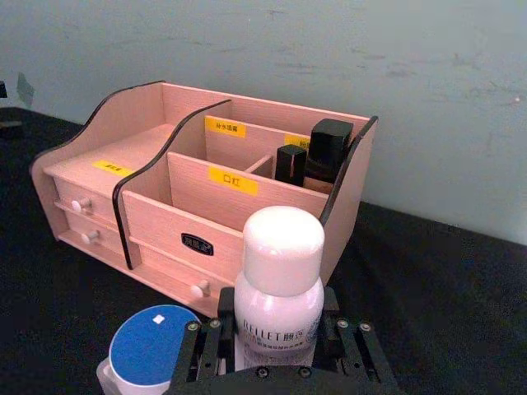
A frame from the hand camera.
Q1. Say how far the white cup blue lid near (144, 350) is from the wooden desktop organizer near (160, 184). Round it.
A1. In the real scene, the white cup blue lid near (144, 350) and the wooden desktop organizer near (160, 184) are separated by 6 inches, point to point.

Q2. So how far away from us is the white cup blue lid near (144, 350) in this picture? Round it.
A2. The distance from the camera to the white cup blue lid near (144, 350) is 7 inches.

